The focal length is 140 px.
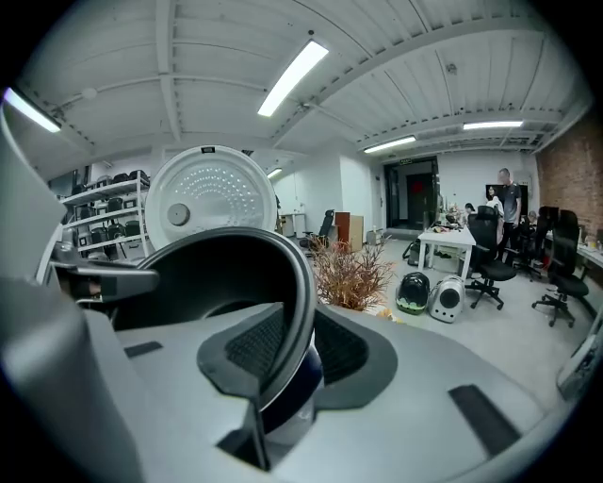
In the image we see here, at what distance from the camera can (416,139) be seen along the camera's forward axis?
2484 mm

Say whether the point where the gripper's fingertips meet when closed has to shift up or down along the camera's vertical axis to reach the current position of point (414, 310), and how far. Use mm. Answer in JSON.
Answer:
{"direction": "down", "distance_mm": 682}

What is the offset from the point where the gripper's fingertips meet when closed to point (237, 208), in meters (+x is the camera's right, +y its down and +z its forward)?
(-0.126, -0.110, 0.170)

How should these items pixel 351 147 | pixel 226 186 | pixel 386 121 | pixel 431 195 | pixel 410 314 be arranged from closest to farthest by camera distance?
pixel 226 186 → pixel 410 314 → pixel 386 121 → pixel 351 147 → pixel 431 195

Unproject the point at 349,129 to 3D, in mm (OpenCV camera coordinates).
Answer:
(1021, -2296, 2572)

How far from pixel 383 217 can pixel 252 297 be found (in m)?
5.171

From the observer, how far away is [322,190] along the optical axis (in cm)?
352.0

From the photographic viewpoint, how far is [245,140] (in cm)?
259.4

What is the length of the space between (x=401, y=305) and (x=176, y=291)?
5.526ft

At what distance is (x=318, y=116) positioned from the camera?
2.118 metres

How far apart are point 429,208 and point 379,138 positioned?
3.059 m

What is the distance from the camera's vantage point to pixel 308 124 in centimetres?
235.1

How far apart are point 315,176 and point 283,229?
6.253 ft

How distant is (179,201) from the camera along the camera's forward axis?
0.222 metres

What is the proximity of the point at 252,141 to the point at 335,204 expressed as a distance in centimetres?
238.7

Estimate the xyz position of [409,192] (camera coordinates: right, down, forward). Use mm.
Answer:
(3839, -1527, 4248)

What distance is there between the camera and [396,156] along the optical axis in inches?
130.80

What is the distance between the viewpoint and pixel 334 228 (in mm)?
3178

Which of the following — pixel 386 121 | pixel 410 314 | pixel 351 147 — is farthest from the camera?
pixel 351 147

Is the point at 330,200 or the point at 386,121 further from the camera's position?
the point at 330,200

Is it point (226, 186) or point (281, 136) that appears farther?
point (281, 136)

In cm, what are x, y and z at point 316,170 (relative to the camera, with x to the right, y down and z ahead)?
(37.6, -173.5, 355.7)

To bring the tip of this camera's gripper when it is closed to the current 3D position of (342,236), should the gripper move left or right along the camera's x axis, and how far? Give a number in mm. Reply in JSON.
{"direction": "right", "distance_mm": 954}

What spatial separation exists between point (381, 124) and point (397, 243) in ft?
9.815

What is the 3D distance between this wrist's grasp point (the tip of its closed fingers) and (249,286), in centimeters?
8.6

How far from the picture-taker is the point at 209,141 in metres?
2.201

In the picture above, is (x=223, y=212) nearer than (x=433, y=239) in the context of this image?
Yes
